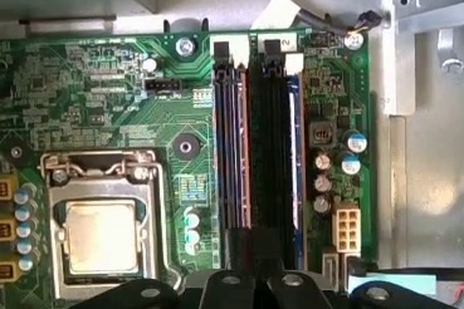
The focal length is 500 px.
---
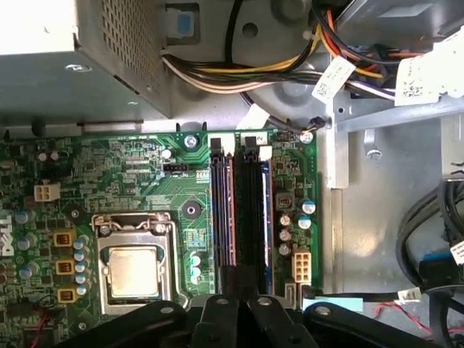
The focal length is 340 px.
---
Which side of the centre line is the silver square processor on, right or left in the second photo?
Left.
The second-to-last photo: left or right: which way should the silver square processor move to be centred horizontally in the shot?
Right.
